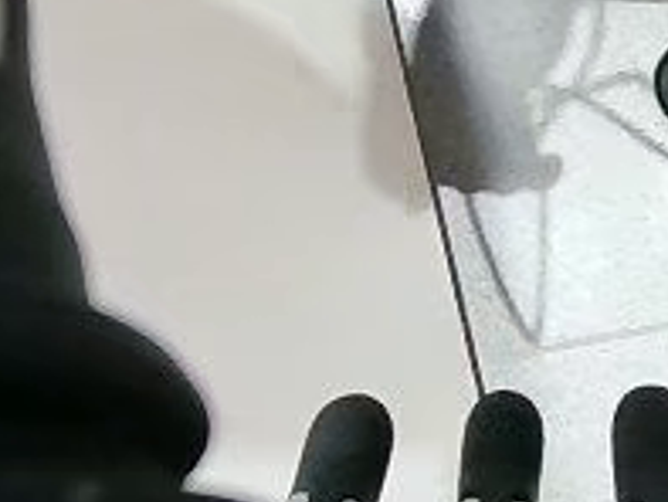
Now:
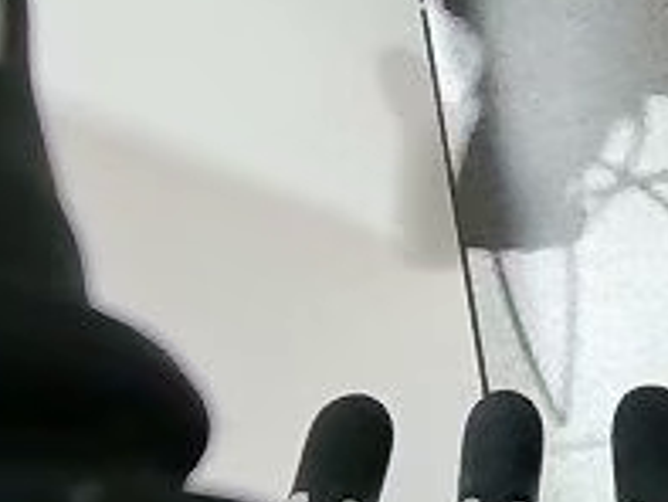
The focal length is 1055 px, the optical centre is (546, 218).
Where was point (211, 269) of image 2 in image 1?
[172, 181]
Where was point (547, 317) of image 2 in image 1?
[514, 226]
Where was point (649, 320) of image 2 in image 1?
[615, 223]
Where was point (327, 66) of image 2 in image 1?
out of view
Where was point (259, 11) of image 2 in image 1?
out of view
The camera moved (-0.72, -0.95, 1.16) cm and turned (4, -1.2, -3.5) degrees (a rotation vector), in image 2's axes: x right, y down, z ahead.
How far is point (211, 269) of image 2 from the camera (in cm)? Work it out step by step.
In image 1: (172, 181)
Lens distortion: small
Without the rotation = (172, 181) rotated by (-4, 1.2, 3.5) degrees = (198, 233)
Disparity in y = 233 - 269 = -36 px
Pixels from centre = 233 - 218 = 15 px
Depth = (focal length * move down - pixels from centre * move ahead) / disparity = (1055 * (-0.95) - 15 * 1.16) / (-36) = (-1002.25 - 17.4) / (-36) = -1019.65 / (-36) = 28.3 cm
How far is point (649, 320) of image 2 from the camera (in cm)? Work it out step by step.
In image 1: (615, 223)
Lens distortion: small
Without the rotation = (615, 223) rotated by (-4, 1.2, 3.5) degrees = (635, 302)
Disparity in y = 302 - 320 = -18 px
Pixels from centre = 302 - 218 = 84 px
Depth = (focal length * move down - pixels from centre * move ahead) / disparity = (1055 * (-0.95) - 84 * 1.16) / (-18) = (-1002.25 - 97.44) / (-18) = -1099.69 / (-18) = 61.1 cm
